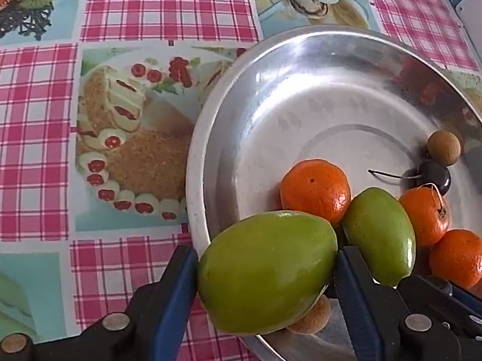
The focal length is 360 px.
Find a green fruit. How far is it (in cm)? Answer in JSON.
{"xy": [267, 268], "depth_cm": 9.9}
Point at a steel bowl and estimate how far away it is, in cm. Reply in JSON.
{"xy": [351, 98], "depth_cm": 23.8}
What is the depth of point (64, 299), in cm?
14.3
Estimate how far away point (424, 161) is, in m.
0.222
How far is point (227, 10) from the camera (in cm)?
24.0
